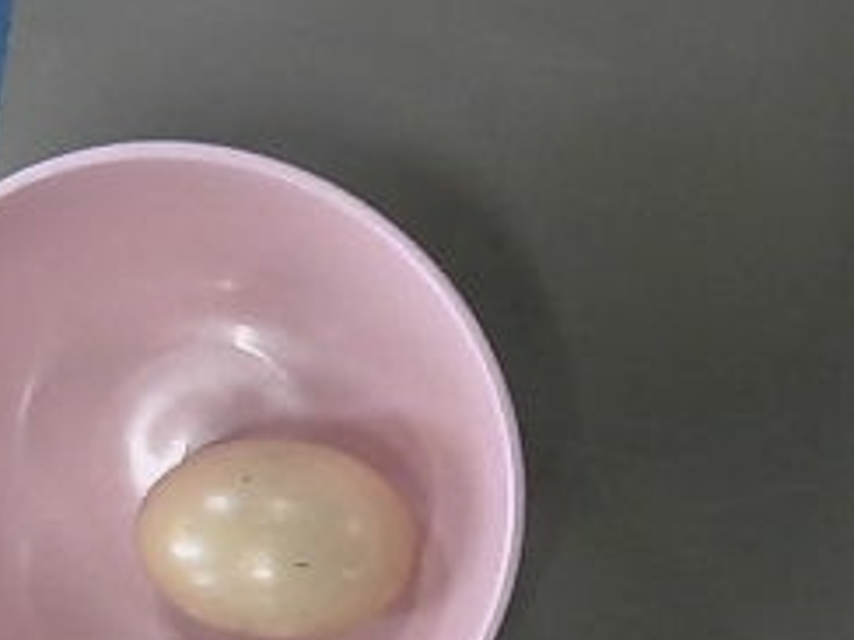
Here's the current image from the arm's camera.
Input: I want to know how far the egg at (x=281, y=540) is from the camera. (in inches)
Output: 13.0 inches
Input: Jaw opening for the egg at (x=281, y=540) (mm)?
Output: 58 millimetres
